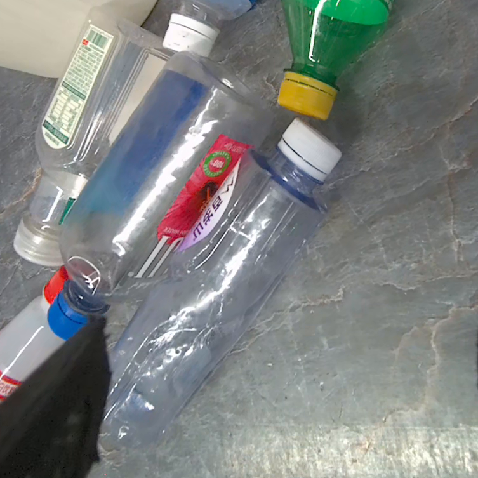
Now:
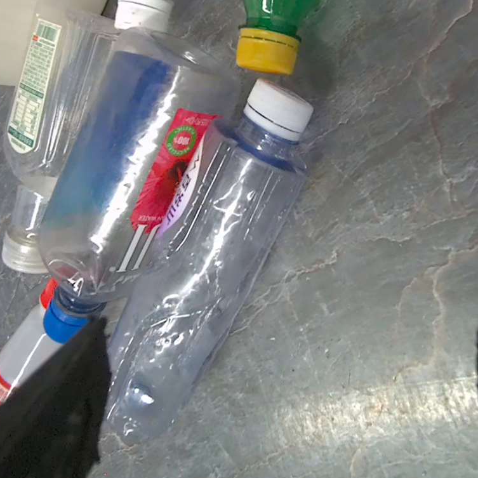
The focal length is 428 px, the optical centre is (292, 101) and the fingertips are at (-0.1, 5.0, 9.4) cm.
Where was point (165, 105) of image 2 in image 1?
[206, 128]
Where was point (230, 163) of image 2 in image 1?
[263, 193]
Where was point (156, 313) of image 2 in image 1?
[169, 323]
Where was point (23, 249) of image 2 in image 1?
[36, 240]
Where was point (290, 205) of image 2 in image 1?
[306, 239]
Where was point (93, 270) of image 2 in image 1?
[112, 272]
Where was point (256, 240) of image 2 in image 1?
[268, 267]
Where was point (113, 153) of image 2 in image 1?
[152, 165]
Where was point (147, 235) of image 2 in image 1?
[168, 247]
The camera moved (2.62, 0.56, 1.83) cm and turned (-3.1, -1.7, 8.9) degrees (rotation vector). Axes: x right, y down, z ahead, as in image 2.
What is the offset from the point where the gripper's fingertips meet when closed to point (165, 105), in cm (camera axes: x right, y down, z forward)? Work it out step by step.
Same point in image 1: (206, 128)
Lens distortion: small
Without the rotation = (206, 128) rotated by (3.1, 1.7, -8.9) degrees = (223, 117)
Disparity in x = 223 − 165 = 58 px
Pixels from centre = 223 − 292 = -69 px
Depth = (focal length × move right − pixels from centre × move ahead) ÷ disparity = (428 × 2.62 − (-69) × 1.83) ÷ 58 = (1121.36 − (-126.27)) ÷ 58 = 1247.63 ÷ 58 = 21.5 cm
Right of the camera = (x − centre x) × depth ÷ focal length = (165 − 292) × 21.5 ÷ 428 = -6.4 cm
Down from the camera = (y − centre y) × depth ÷ focal length = (105 − 101) × 21.5 ÷ 428 = 0.2 cm
Offset = (right, down, depth) − fingertips = (-6.4, 0.2, 21.5) − (-0.1, 5.0, 9.4) = (-6.3, -4.8, 12.1) cm
Between the fingers? no
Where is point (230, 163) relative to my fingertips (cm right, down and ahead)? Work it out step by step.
Same point in image 1: (263, 193)
Lens distortion: small
Without the rotation = (263, 193) rotated by (3.1, 1.7, -8.9) degrees = (289, 171)
Disparity in x = 289 − 230 = 59 px
Pixels from centre = 289 − 292 = -3 px
Depth = (focal length × move right − pixels from centre × move ahead) ÷ disparity = (428 × 2.62 − (-3) × 1.83) ÷ 59 = (1121.36 − (-5.49)) ÷ 59 = 1126.85 ÷ 59 = 19.1 cm
Right of the camera ≈ -2.8 cm
Down from the camera ≈ 2.6 cm
Offset = (right, down, depth) − fingertips = (-2.8, 2.6, 19.1) − (-0.1, 5.0, 9.4) = (-2.7, -2.4, 9.7) cm
Between the fingers? no
